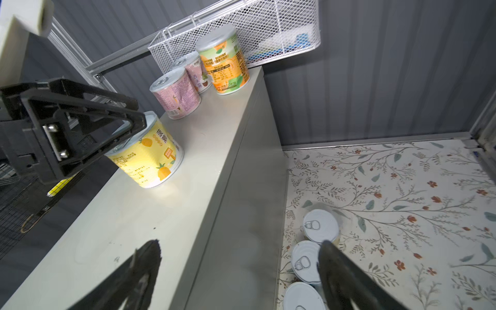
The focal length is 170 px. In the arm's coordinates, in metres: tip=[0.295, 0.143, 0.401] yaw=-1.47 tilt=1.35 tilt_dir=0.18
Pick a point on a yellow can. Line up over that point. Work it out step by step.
Yellow can: at (149, 153)
Spot straight below the gripper: below the picture
Offset right in the picture ≈ -0.109 m
Offset up in the picture ≈ 0.118 m
Picture right, in the arm's axes = (cos(yaw), sin(yaw)) = (cos(-1.47), sin(-1.47)) = (0.101, -0.995)
Picture up, in the arm's axes = (-sin(yaw), cos(yaw)) = (0.995, 0.101)
Move = offset right × picture right + offset up × picture up = -0.109 × (0.101, -0.995) + 0.118 × (0.995, 0.101) = (0.106, 0.120) m
New position = tip + move = (0.295, 0.143) + (0.106, 0.120) = (0.401, 0.263) m
Length of the move = √(0.106² + 0.120²) = 0.160 m
Lined up before the move (within 0.02 m)? 0.160 ≥ 0.02, so no
